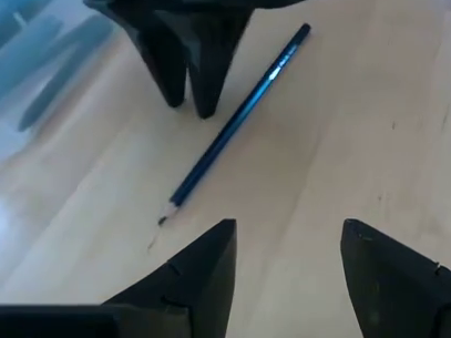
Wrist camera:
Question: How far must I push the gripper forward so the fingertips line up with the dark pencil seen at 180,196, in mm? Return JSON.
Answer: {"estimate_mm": 86}

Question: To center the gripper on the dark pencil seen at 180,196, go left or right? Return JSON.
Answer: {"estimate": "left"}

